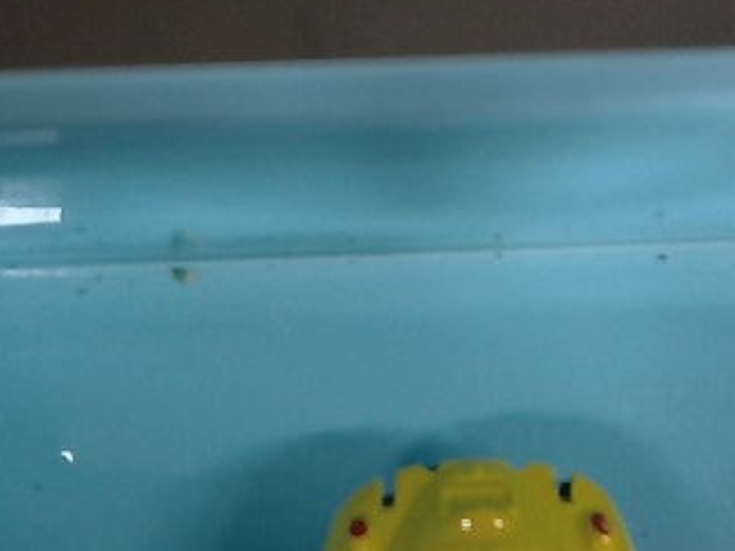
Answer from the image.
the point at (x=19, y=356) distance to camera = 178 mm
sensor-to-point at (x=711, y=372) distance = 176 mm
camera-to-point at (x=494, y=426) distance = 177 mm
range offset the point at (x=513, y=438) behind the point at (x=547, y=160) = 61 mm
